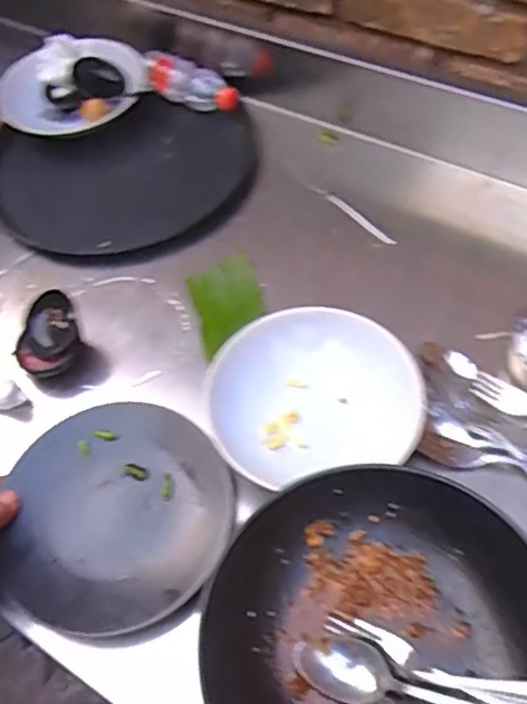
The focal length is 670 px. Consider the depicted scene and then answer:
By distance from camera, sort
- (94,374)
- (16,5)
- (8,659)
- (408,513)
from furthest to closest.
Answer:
(8,659)
(16,5)
(94,374)
(408,513)

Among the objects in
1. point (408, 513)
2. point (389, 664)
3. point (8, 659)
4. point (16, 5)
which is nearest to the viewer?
point (389, 664)

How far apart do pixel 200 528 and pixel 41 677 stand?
0.94 m

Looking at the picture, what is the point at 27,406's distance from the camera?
0.67 meters

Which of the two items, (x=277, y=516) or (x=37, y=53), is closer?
(x=277, y=516)

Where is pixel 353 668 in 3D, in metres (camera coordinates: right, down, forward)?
(0.060, 0.212, 0.449)

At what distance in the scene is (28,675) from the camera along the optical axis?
1287mm

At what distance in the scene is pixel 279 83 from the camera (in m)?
0.89

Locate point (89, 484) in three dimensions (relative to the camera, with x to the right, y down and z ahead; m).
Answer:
(-0.155, 0.118, 0.599)

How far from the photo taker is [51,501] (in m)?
0.59

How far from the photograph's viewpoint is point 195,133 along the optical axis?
83.1cm

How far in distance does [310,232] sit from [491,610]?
1.439ft

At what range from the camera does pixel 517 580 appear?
46.6 cm

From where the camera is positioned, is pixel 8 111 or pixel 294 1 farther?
pixel 8 111

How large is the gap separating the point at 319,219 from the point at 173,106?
0.814 feet

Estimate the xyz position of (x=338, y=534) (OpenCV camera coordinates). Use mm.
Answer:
(57, 139, 512)

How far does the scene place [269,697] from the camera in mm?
460

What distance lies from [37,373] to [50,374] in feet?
0.04

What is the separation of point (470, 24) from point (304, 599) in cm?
57.0

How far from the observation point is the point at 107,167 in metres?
0.82

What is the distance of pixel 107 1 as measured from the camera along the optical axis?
37.03 inches

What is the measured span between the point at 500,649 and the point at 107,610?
297 mm
